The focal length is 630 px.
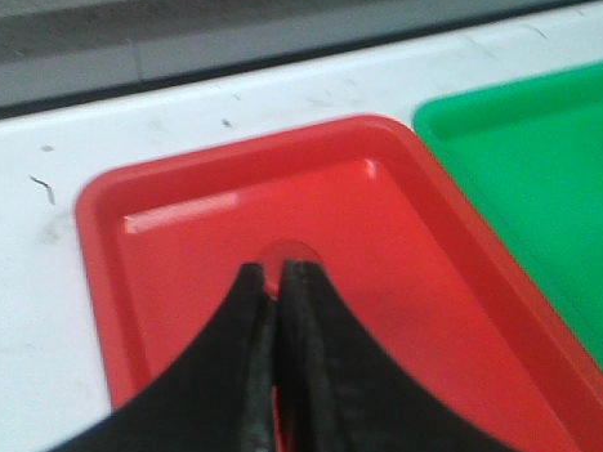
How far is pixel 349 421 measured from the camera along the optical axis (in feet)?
0.230

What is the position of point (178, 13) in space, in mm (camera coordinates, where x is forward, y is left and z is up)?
(504, 101, 174)

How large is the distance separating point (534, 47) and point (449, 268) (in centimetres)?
30.4

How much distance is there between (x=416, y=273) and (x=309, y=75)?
9.28 inches

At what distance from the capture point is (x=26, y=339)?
1.295ft

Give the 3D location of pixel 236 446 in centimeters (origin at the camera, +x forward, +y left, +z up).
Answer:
(6.4, 0.6, -2.1)

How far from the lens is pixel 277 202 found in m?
0.477

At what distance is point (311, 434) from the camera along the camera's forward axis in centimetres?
7.8

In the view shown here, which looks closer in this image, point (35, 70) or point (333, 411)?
point (333, 411)

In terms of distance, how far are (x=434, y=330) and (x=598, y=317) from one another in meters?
0.110

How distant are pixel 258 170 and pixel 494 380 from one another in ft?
0.712

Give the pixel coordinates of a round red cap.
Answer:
(296, 250)

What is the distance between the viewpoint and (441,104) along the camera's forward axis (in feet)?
1.718

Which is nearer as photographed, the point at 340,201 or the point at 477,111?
the point at 340,201

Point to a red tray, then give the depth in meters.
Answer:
(179,296), 0.418 meters

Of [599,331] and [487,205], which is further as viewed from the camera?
[487,205]

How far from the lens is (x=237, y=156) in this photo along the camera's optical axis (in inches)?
18.39

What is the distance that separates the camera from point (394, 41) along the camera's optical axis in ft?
2.053

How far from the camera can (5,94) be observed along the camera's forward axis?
515 millimetres
